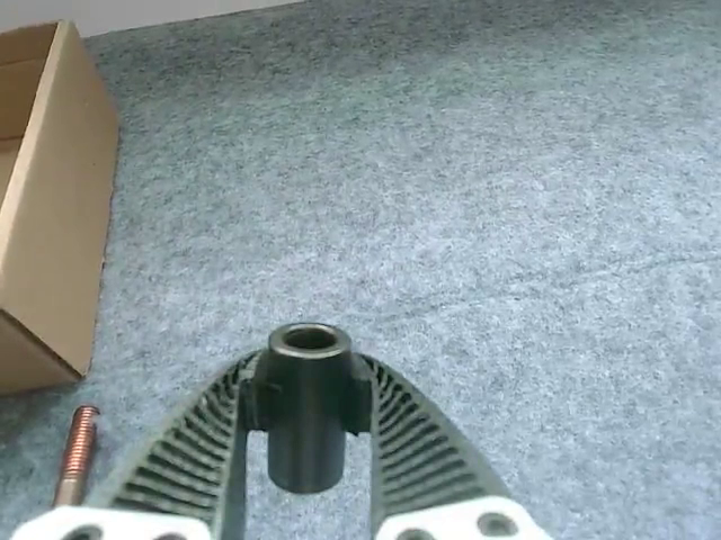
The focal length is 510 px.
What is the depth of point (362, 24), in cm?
37.2
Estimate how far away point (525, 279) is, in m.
0.235
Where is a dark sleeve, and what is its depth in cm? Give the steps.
Position in the image: (306, 433)
Edges: (309, 323), (309, 493)
Span in pixels = 493 - 323 = 170 px
True span: about 3.9 cm
Depth = focal length * true span / span in pixels = 510 * 3.9 / 170 = 11.7 cm
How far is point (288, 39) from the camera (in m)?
0.368
